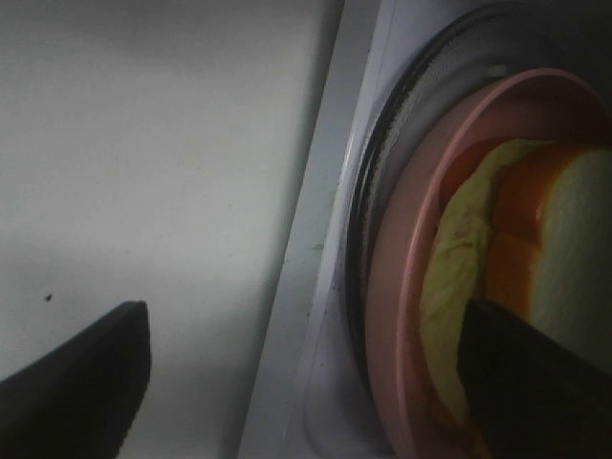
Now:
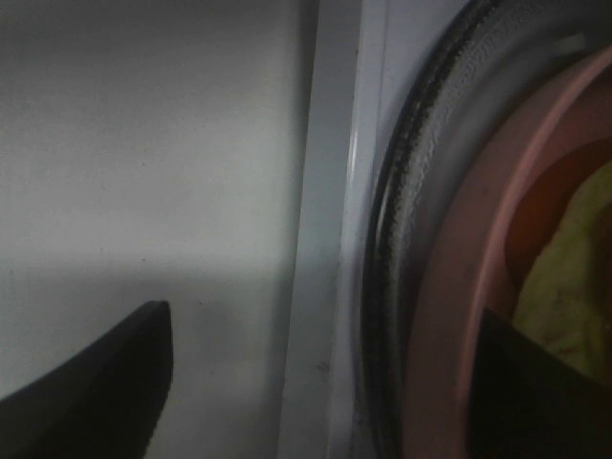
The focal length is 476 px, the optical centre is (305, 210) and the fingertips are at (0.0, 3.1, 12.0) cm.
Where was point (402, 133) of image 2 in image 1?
[392, 103]
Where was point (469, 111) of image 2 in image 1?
[431, 99]
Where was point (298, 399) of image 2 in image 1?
[295, 271]
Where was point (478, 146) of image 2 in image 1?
[433, 123]
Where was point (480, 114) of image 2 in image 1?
[437, 102]
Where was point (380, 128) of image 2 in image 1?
[377, 98]
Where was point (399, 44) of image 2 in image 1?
[397, 45]
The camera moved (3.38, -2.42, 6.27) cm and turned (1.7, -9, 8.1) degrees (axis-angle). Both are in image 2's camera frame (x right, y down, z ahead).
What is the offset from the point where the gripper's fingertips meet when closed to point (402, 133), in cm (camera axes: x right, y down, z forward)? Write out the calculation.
Same point in image 1: (392, 103)
Lens distortion: small
With the camera's turn undone = (392, 103) rotated by (-1.7, 9, -8.1) degrees = (455, 97)
Parallax in x = 455 - 402 = 53 px
Pixels from centre = 455 - 305 = 150 px
Depth = (focal length · move right - pixels from centre · move ahead) / parallax = (476 · 3.38 - 150 · 6.27) / 53 = (1608.88 - 940.5) / 53 = 668.38 / 53 = 12.6 cm
Right of the camera = (x - centre x) · depth / focal length = (402 - 305) · 12.6 / 476 = 2.6 cm
Down from the camera = (y - centre y) · depth / focal length = (133 - 210) · 12.6 / 476 = -2.0 cm
Offset = (right, down, depth) - fingertips = (2.6, -2.0, 12.6) - (0.0, 3.1, 12.0) = (2.6, -5.1, 0.6) cm
Between the fingers? no
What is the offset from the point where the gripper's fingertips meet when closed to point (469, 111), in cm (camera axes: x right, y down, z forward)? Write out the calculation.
Same point in image 1: (431, 99)
Lens distortion: small
With the camera's turn undone = (431, 99) rotated by (-1.7, 9, -8.1) degrees = (497, 85)
Parallax in x = 497 - 469 = 28 px
Pixels from centre = 497 - 305 = 192 px
Depth = (focal length · move right - pixels from centre · move ahead) / parallax = (476 · 3.38 - 192 · 6.27) / 28 = (1608.88 - 1203.84) / 28 = 405.04 / 28 = 14.5 cm
Right of the camera = (x - centre x) · depth / focal length = (469 - 305) · 14.5 / 476 = 5.0 cm
Down from the camera = (y - centre y) · depth / focal length = (111 - 210) · 14.5 / 476 = -3.0 cm
Offset = (right, down, depth) - fingertips = (5.0, -3.0, 14.5) - (0.0, 3.1, 12.0) = (5.0, -6.1, 2.5) cm
Between the fingers? no
